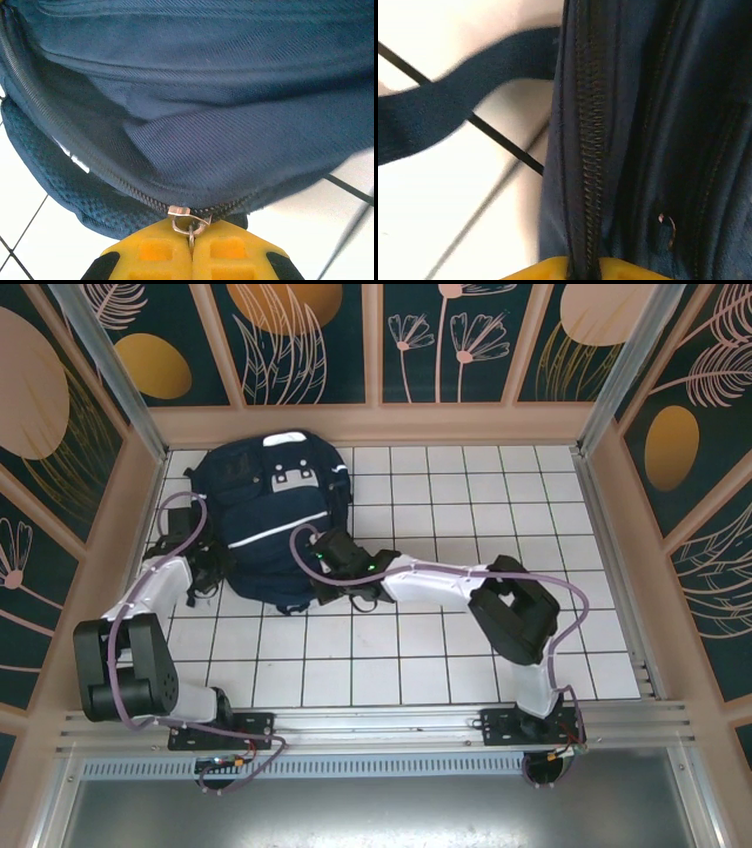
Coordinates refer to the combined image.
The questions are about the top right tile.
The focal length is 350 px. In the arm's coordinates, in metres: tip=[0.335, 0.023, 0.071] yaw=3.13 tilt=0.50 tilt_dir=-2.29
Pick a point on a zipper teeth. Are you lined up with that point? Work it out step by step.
Zipper teeth: pixel (585, 111)
Spot straight below the gripper: (535, 213)
Error right in the image ≈ -0.004 m
Error up in the image ≈ 0.043 m
Image right, in the arm's axes = (cos(yaw), sin(yaw)) = (cos(3.13), sin(3.13)) = (-1.000, 0.012)
Image up, in the arm's axes = (-sin(yaw), cos(yaw)) = (-0.012, -1.000)
Move = error right × image right + error up × image up = -0.004 × (-1.000, 0.012) + 0.043 × (-0.012, -1.000) = (0.003, -0.043) m
Goal = tip + move = (0.335, 0.023) + (0.003, -0.043) = (0.338, -0.020) m
Length of the move = √(0.003² + (-0.043)²) = 0.043 m
Lined up (within 0.02 m)? 0.043 ≥ 0.02, so no
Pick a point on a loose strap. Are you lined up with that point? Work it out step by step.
Loose strap: pixel (388, 123)
Spot straight below the gripper: (535, 213)
Error right in the image ≈ -0.054 m
Error up in the image ≈ 0.040 m
Image right, in the arm's axes = (cos(yaw), sin(yaw)) = (cos(3.13), sin(3.13)) = (-1.000, 0.012)
Image up, in the arm's axes = (-sin(yaw), cos(yaw)) = (-0.012, -1.000)
Move = error right × image right + error up × image up = -0.054 × (-1.000, 0.012) + 0.040 × (-0.012, -1.000) = (0.054, -0.041) m
Goal = tip + move = (0.335, 0.023) + (0.054, -0.041) = (0.389, -0.018) m
Length of the move = √(0.054² + (-0.041)²) = 0.068 m
Lined up (within 0.02 m)? 0.068 ≥ 0.02, so no
